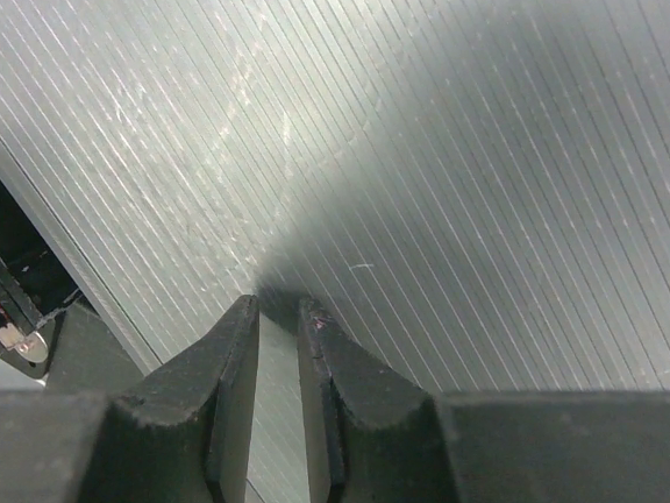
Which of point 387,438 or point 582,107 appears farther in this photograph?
point 582,107

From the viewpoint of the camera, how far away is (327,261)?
14.2 cm

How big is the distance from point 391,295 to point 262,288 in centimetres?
3.8

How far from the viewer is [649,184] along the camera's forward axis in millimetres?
116

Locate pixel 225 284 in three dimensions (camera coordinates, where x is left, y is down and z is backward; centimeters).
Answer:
(3.4, 1.0, -15.4)

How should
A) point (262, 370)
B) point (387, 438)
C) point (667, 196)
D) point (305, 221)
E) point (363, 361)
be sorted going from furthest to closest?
point (262, 370) → point (305, 221) → point (667, 196) → point (363, 361) → point (387, 438)

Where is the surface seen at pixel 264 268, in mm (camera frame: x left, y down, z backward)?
(21, 5, -148)

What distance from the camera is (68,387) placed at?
1.112 ft

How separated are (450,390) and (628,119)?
8.2 cm

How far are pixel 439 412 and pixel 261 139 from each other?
108 mm

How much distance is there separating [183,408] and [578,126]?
0.099 meters

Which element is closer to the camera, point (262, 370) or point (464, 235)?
point (464, 235)

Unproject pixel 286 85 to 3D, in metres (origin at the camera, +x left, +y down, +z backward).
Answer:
(0.012, -0.041, -0.124)

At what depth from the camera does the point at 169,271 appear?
0.157 m

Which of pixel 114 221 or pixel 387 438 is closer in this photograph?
pixel 387 438

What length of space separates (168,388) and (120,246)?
0.302 feet

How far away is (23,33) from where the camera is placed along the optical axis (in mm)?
133

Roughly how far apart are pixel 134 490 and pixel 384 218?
98 mm

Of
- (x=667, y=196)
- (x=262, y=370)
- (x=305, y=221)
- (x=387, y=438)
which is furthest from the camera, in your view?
(x=262, y=370)

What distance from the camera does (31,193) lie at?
0.514ft

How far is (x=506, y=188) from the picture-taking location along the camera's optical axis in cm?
12.2

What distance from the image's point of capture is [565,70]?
110mm

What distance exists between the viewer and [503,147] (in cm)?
11.9
